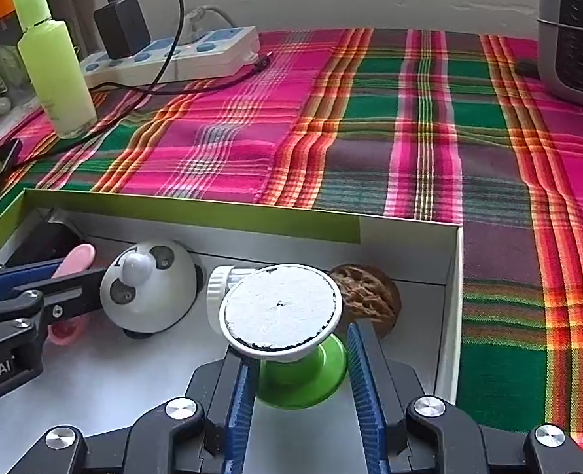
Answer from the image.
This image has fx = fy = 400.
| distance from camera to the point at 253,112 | 0.29 m |
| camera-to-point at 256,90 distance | 0.32 m |
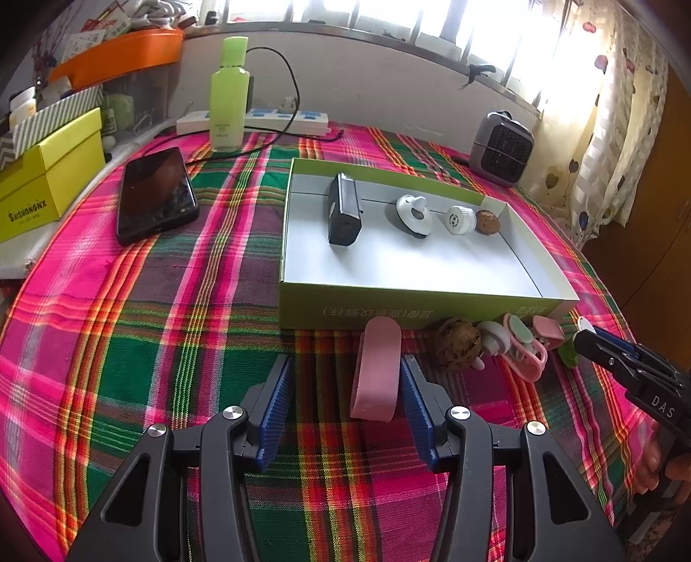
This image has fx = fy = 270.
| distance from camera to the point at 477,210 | 0.26 m |
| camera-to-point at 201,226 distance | 0.18 m |
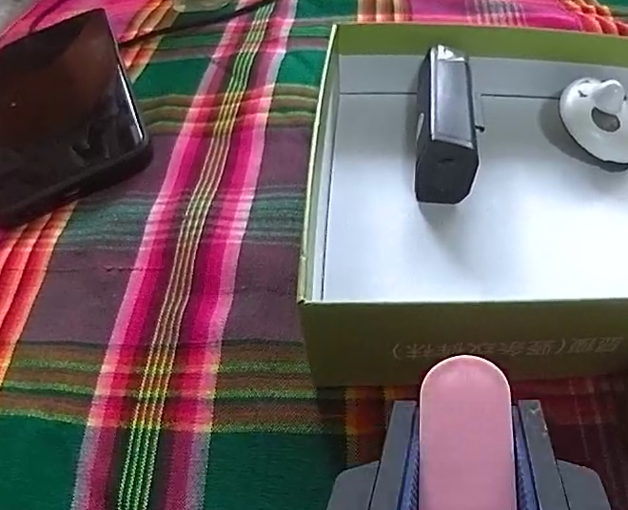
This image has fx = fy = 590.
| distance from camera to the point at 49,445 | 0.15 m |
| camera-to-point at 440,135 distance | 0.18 m |
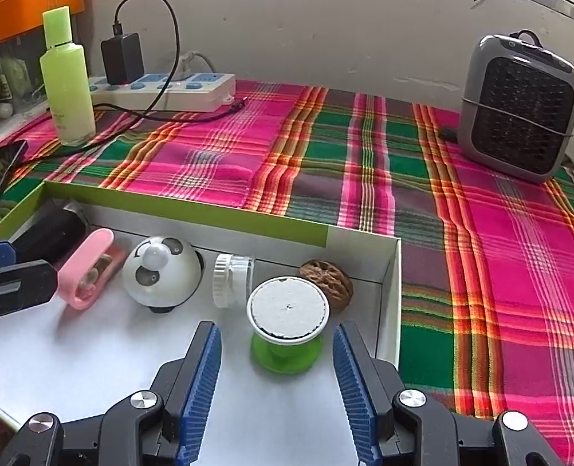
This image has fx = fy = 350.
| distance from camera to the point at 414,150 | 0.33 m |
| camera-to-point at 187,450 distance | 0.07 m |
